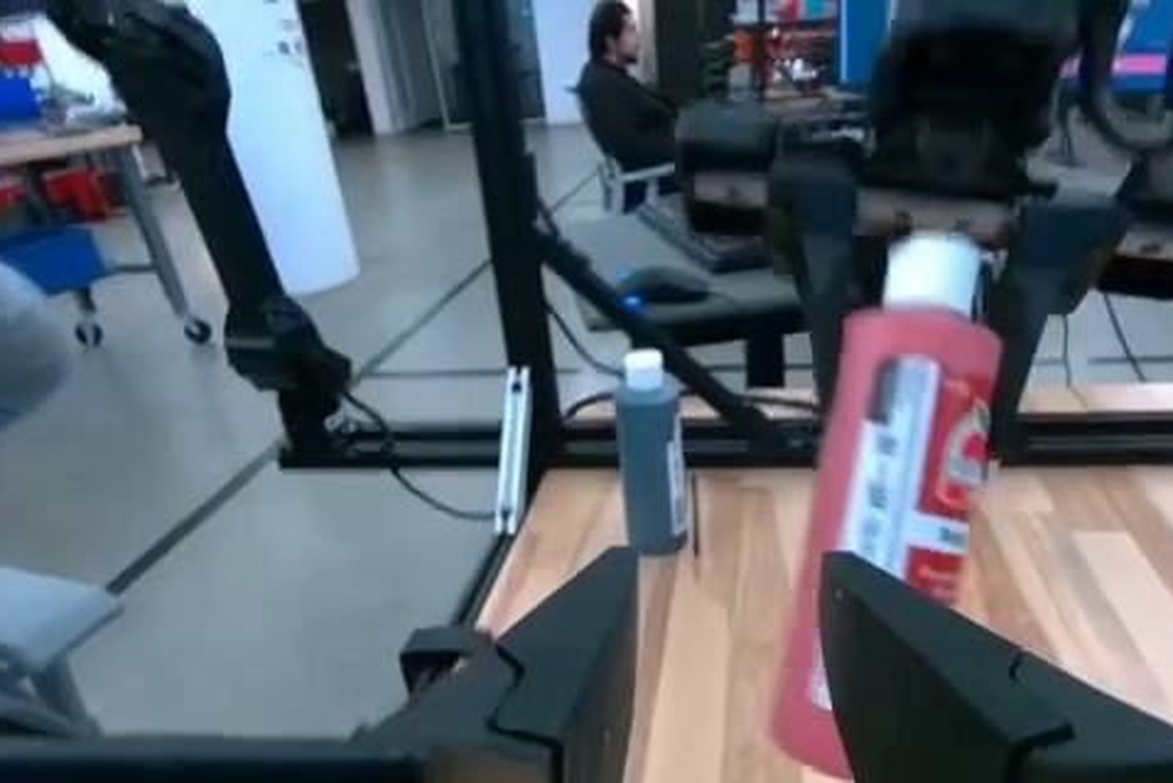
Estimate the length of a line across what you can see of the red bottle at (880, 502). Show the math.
Physical size ≈ 4.8 cm
Endpoints: (816, 491), (968, 519)
Apparent size = √((968 - 816)² + (519 - 491)²) = 155 px
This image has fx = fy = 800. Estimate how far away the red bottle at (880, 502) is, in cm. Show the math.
Depth = focal length · physical size / apparent size = 800 · 4.8 / 155 = 24.8 cm
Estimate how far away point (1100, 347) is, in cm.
318.5
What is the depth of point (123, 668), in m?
1.756
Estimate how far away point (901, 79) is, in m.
0.266
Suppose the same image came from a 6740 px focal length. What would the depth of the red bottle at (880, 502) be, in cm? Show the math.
Depth = focal length · physical size / apparent size = 6740 · 4.8 / 155 = 208.7 cm
